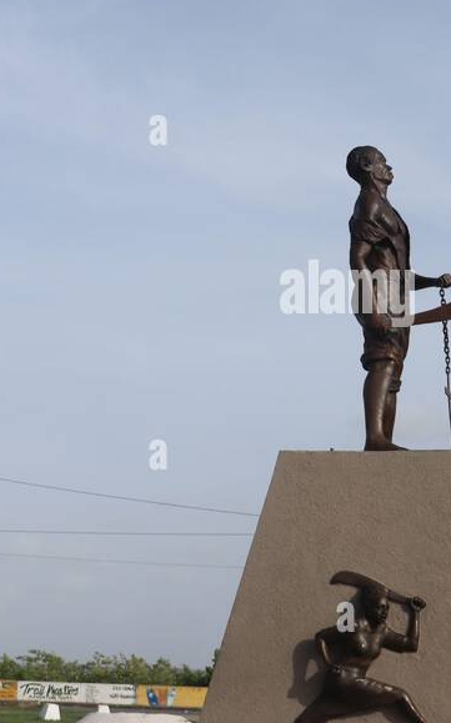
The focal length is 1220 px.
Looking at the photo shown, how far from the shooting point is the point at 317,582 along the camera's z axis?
9.64 meters

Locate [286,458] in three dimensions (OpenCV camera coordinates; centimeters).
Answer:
(52, 82, 1018)

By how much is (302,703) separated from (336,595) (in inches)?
33.9

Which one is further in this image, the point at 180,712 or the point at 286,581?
the point at 180,712

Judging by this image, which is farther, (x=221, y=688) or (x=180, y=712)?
(x=180, y=712)

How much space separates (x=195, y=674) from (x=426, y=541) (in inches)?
2612

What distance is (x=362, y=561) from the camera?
968cm

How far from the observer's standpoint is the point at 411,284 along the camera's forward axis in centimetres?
1098

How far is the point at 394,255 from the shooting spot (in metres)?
10.9

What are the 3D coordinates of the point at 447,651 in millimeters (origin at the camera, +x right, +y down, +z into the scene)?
(1726, 2251, 9360)

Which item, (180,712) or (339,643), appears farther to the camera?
(180,712)

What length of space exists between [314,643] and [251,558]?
0.87 metres

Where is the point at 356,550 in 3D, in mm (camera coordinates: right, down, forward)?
(1056, 1516, 9744)

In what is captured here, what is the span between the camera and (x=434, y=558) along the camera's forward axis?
964 centimetres

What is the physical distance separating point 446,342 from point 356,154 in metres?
1.94

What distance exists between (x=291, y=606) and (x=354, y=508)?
0.93m

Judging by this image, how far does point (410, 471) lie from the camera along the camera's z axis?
995 cm

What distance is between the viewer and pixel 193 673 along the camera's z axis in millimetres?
74263

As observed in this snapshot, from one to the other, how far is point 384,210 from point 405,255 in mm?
467

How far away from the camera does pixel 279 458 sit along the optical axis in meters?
10.2

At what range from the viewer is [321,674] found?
9365 millimetres
